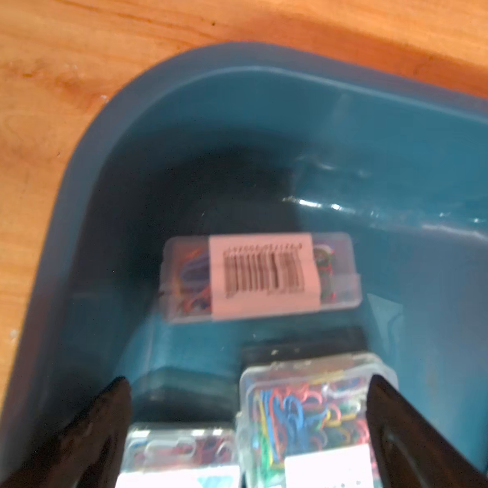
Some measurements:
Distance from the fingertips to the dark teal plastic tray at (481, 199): 0.13 metres.
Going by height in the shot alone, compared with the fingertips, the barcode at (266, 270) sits higher.
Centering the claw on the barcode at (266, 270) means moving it 0.01 metres right and 0.04 metres up.
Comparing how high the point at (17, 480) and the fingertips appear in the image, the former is lower.
